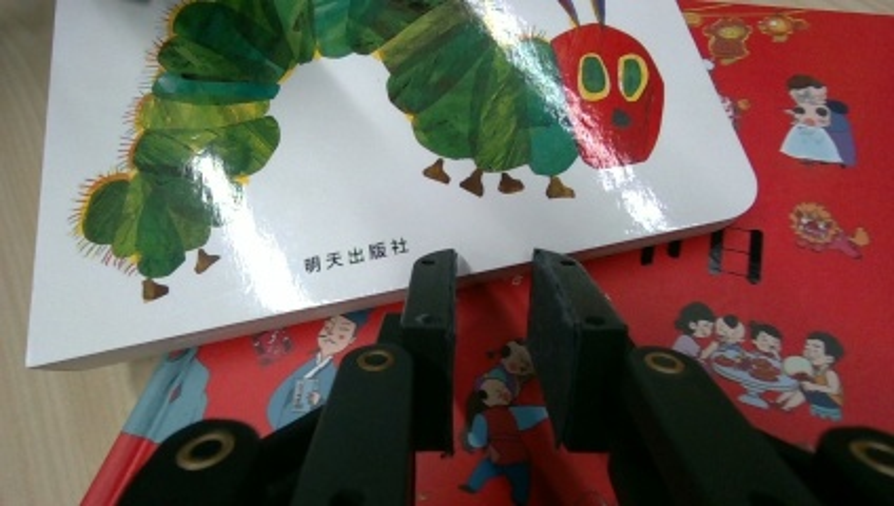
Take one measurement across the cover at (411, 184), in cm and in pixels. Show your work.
Physical size ≈ 15.8 cm
Edge pixels: (43, 184), (753, 184)
Size in pixels = 753 - 43 = 710 px
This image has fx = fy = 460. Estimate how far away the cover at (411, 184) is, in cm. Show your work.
Depth = focal length * physical size / size in pixels = 460 * 15.8 / 710 = 10.2 cm
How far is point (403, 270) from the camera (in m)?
0.093
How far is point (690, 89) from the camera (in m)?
0.102
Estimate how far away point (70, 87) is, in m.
0.119
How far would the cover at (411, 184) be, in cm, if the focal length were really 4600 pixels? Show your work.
Depth = focal length * physical size / size in pixels = 4600 * 15.8 / 710 = 102.4 cm
